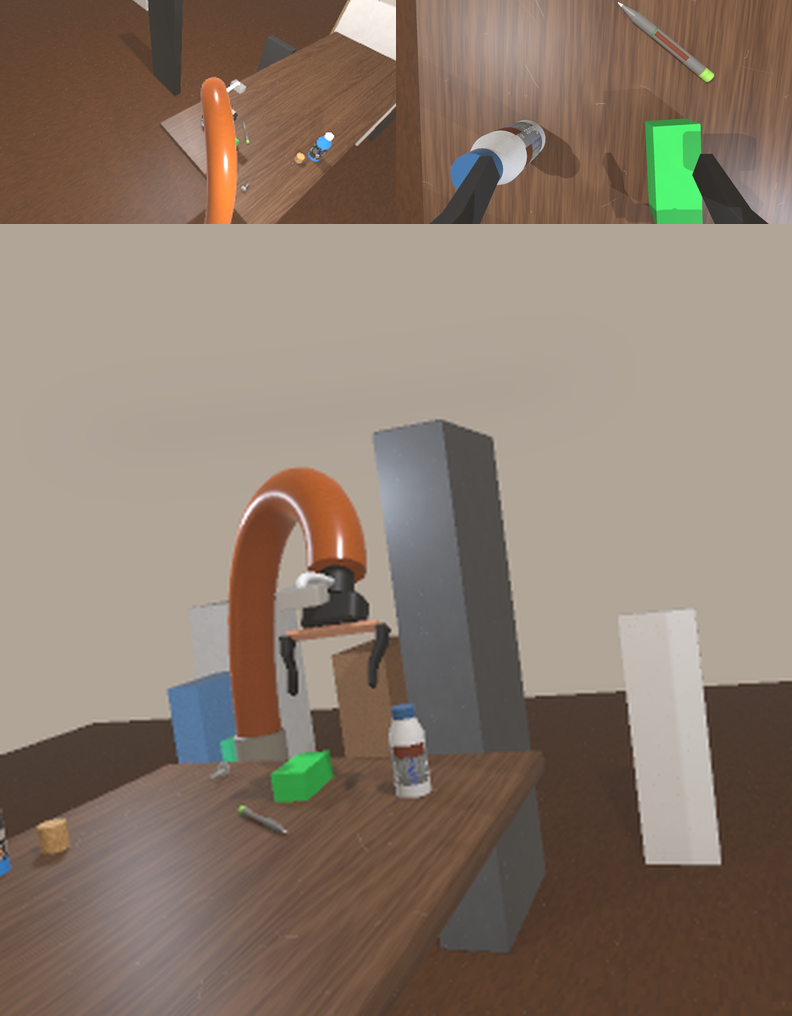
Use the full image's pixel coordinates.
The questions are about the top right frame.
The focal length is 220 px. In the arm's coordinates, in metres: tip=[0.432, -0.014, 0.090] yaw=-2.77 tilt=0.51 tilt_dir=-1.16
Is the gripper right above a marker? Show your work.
Marker: pixel (668, 43)
Spot straight below the gripper: (598, 123)
Gap right in the picture ≈ 0.075 m
Gap up in the picture ≈ 0.085 m
Picture right, in the arm's axes = (cos(yaw), sin(yaw)) = (cos(-2.77), sin(-2.77)) = (-0.932, -0.363)
Picture up, in the arm's axes = (-sin(yaw), cos(yaw)) = (0.363, -0.932)
Move = gap right × picture right + gap up × picture up = 0.075 × (-0.932, -0.363) + 0.085 × (0.363, -0.932) = (-0.039, -0.106) m
Target = tip + move = (0.432, -0.014) + (-0.039, -0.106) = (0.393, -0.120) m
Distance to move = √((-0.039)² + (-0.106)²) = 0.113 m
Lined up (within 0.02 m)? 0.113 ≥ 0.02, so no
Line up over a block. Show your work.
Block: pixel (673, 171)
Spot straight below the gripper: (598, 123)
Gap right in the picture ≈ 0.075 m
Gap up in the picture ≈ -0.042 m
Picture right, in the arm's axes = (cos(yaw), sin(yaw)) = (cos(-2.77), sin(-2.77)) = (-0.932, -0.363)
Picture up, in the arm's axes = (-sin(yaw), cos(yaw)) = (0.363, -0.932)
Move = gap right × picture right + gap up × picture up = 0.075 × (-0.932, -0.363) + (-0.042) × (0.363, -0.932) = (-0.085, 0.012) m
Target = tip + move = (0.432, -0.014) + (-0.085, 0.012) = (0.347, -0.002) m
Distance to move = √((-0.085)² + 0.012²) = 0.086 m
Lined up before the move (within 0.02 m)? 0.086 ≥ 0.02, so no
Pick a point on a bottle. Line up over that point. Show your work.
Bottle: pixel (504, 150)
Spot straight below the gripper: (598, 123)
Gap right in the picture ≈ -0.070 m
Gap up in the picture ≈ -0.007 m
Picture right, in the arm's axes = (cos(yaw), sin(yaw)) = (cos(-2.77), sin(-2.77)) = (-0.932, -0.363)
Picture up, in the arm's axes = (-sin(yaw), cos(yaw)) = (0.363, -0.932)
Move = gap right × picture right + gap up × picture up = -0.070 × (-0.932, -0.363) + (-0.007) × (0.363, -0.932) = (0.063, 0.032) m
Target = tip + move = (0.432, -0.014) + (0.063, 0.032) = (0.495, 0.018) m
Distance to move = √(0.063² + 0.032²) = 0.071 m
Lined up before the move (within 0.02 m)? 0.071 ≥ 0.02, so no
